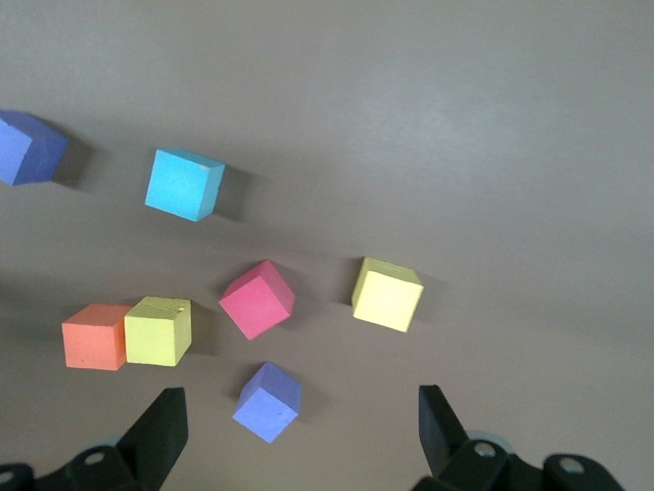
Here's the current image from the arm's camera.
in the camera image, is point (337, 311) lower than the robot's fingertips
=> no
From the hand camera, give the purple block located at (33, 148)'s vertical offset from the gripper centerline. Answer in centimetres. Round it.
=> 13 centimeters up
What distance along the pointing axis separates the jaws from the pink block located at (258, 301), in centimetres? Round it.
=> 28 centimeters
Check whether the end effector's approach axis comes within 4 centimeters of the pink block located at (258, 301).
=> no
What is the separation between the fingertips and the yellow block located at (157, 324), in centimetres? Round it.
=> 35 centimeters
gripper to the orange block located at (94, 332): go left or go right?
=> left
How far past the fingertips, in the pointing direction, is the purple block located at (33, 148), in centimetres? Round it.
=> 27 centimeters
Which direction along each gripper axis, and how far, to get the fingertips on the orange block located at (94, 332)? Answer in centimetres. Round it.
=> 27 centimeters to the left, 8 centimeters down, 30 centimeters forward
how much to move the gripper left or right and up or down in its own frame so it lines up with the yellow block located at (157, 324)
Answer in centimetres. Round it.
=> 19 centimeters to the left, 6 centimeters down
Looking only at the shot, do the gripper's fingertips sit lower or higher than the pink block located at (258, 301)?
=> lower
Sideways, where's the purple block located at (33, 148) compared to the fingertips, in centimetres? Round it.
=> 30 centimeters to the left
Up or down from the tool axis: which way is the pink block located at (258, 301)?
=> down
